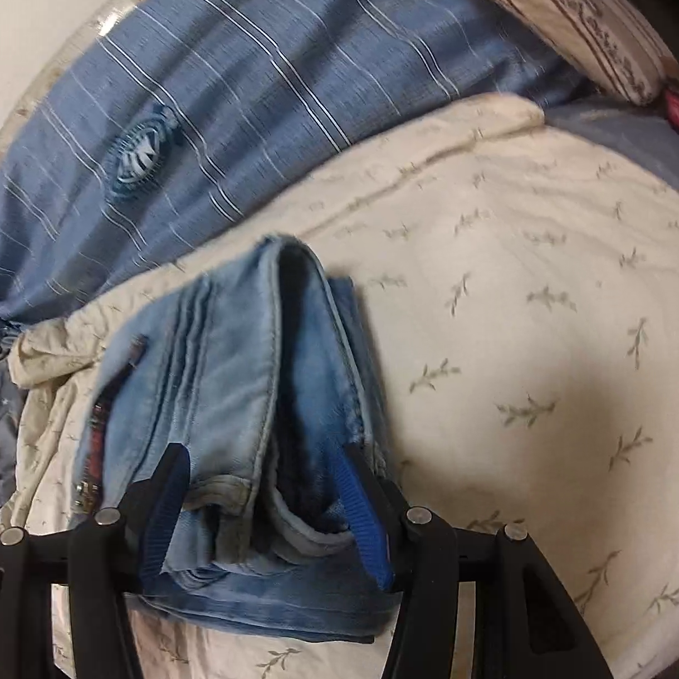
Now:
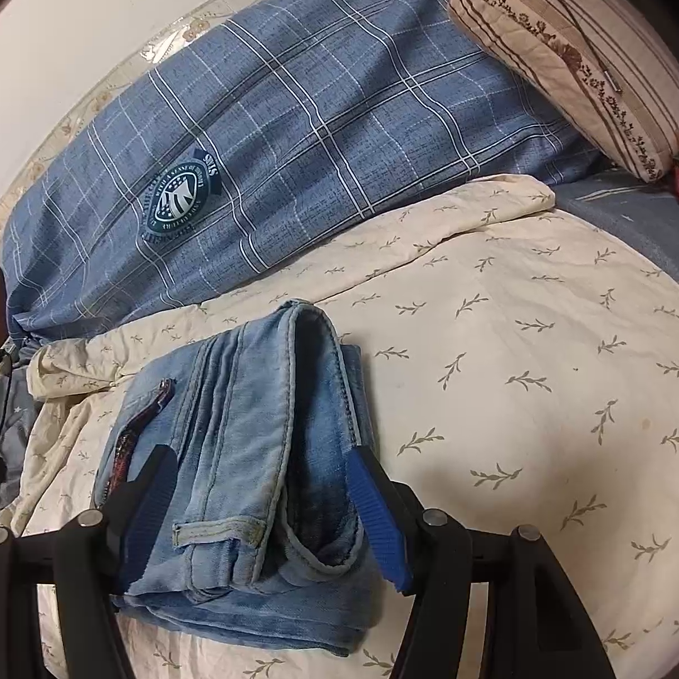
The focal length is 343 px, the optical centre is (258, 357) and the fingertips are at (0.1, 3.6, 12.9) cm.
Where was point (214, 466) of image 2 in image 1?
[189, 422]
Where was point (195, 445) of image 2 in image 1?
[169, 403]
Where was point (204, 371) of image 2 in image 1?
[176, 320]
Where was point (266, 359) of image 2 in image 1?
[247, 302]
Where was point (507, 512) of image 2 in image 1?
[544, 454]
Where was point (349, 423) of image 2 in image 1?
[344, 358]
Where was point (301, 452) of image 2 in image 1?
[291, 399]
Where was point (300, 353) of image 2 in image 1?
[285, 295]
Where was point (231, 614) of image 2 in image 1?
[232, 602]
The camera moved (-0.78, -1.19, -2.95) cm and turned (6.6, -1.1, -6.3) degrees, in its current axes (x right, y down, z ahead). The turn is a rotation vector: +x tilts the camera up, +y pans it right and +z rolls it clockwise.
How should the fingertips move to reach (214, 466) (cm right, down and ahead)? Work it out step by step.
In image 1: (189, 422)
Lens distortion: small
Without the rotation = (189, 422) rotated by (-6.6, 1.1, 6.3) degrees = (185, 456)
Parallax in x = 185 - 214 = -29 px
Pixels from centre = 185 - 258 = -73 px
Depth = (focal length * move right - pixels from centre * move ahead) / parallax = (343 * (-0.78) - (-73) * (-2.95)) / (-29) = (-267.54 - 215.35) / (-29) = -482.89 / (-29) = 16.7 cm
Right of the camera: about -2.2 cm
Down from the camera: about 5.5 cm
From the fingertips = (right, down, depth) - fingertips = (-2.2, 5.5, 16.7) - (0.1, 3.6, 12.9) = (-2.3, 1.9, 3.8) cm
Between the fingers? no
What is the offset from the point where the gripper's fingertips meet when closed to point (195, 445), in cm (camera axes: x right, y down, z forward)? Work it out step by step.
In image 1: (169, 403)
Lens distortion: small
Without the rotation = (169, 403) rotated by (-6.6, 1.1, 6.3) degrees = (167, 434)
Parallax in x = 167 - 195 = -28 px
Pixels from centre = 167 - 258 = -91 px
Depth = (focal length * move right - pixels from centre * move ahead) / parallax = (343 * (-0.78) - (-91) * (-2.95)) / (-28) = (-267.54 - 268.45) / (-28) = -535.99 / (-28) = 19.1 cm
Right of the camera: about -3.7 cm
Down from the camera: about 5.1 cm
From the fingertips = (right, down, depth) - fingertips = (-3.7, 5.1, 19.1) - (0.1, 3.6, 12.9) = (-3.8, 1.5, 6.2) cm
Between the fingers? no
